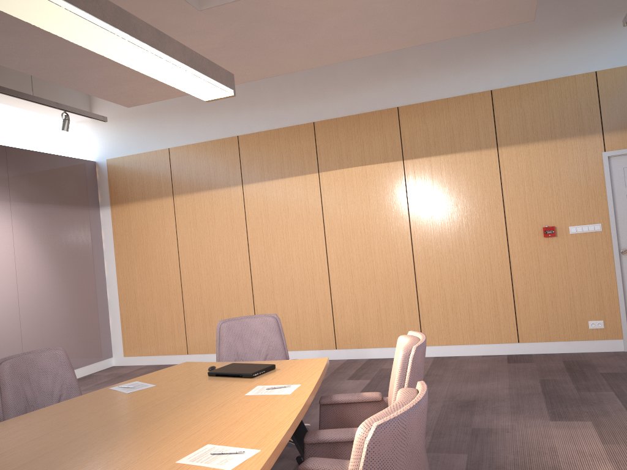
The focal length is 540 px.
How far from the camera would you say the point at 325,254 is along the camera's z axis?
691cm

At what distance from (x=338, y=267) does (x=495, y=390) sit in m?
2.59

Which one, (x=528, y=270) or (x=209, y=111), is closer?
(x=528, y=270)

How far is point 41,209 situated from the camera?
7.02 m

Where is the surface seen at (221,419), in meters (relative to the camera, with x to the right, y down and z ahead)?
(-0.38, 0.76, 2.24)

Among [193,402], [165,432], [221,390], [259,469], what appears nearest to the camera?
[259,469]

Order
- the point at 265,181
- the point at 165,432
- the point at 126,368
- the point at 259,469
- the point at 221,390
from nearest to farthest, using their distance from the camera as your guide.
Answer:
the point at 259,469
the point at 165,432
the point at 221,390
the point at 265,181
the point at 126,368

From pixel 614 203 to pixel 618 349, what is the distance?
1572 millimetres

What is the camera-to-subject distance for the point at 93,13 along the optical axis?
2.18 meters

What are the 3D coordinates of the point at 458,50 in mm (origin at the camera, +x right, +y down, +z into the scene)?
(1698, -2165, 6369)

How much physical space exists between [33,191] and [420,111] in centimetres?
497

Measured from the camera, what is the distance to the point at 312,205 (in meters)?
6.96

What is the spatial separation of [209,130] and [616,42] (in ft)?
16.4

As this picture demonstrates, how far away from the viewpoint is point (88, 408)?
104 inches

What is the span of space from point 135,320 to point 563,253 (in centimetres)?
574

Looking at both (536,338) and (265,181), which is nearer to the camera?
(536,338)

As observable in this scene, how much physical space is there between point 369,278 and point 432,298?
0.80m

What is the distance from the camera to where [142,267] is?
781cm

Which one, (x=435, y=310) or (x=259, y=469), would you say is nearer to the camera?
(x=259, y=469)

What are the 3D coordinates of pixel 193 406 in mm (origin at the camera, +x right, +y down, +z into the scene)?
(-552, 785, 2491)

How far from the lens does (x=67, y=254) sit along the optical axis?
736cm

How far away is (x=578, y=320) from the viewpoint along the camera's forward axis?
5.96m

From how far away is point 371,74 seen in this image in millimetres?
6706
